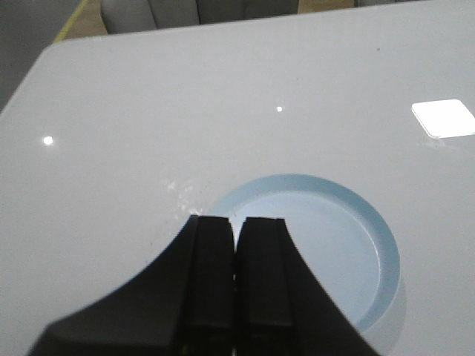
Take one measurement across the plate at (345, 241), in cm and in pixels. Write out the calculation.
Physical size ~ 18.4 cm
Edges: (252, 181), (395, 291)
Size in pixels = sqrt((395 - 252)**2 + (291 - 181)**2) = 180 px
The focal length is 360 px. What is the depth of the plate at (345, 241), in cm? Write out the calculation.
Depth = focal length * physical size / size in pixels = 360 * 18.4 / 180 = 36.8 cm
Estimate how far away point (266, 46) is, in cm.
66.1
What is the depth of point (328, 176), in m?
0.422
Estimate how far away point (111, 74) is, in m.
0.638
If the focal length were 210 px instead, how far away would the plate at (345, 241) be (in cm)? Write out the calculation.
Depth = focal length * physical size / size in pixels = 210 * 18.4 / 180 = 21.5 cm
